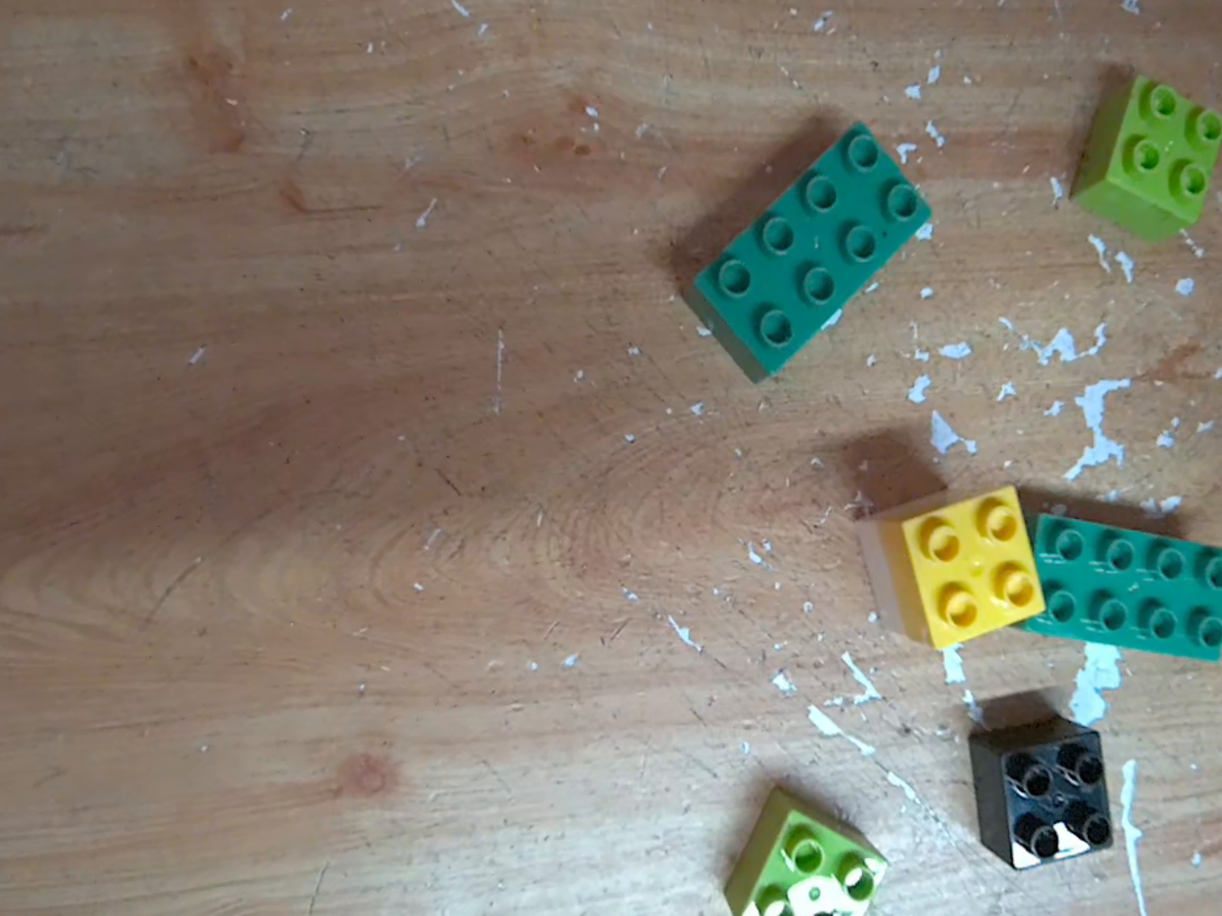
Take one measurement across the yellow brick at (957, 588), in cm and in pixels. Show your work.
Physical size ~ 3.2 cm
Opposite edges: (937, 507), (970, 640)
Apparent size = sqrt((970 - 937)**2 + (640 - 507)**2) = 137 px
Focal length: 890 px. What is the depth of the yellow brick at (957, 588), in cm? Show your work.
Distance = focal length * physical size / apparent size = 890 * 3.2 / 137 = 20.8 cm
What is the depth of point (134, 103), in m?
0.223
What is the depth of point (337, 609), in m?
0.231
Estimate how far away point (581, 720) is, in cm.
24.3
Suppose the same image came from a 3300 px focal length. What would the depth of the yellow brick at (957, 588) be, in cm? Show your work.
Distance = focal length * physical size / apparent size = 3300 * 3.2 / 137 = 77.1 cm
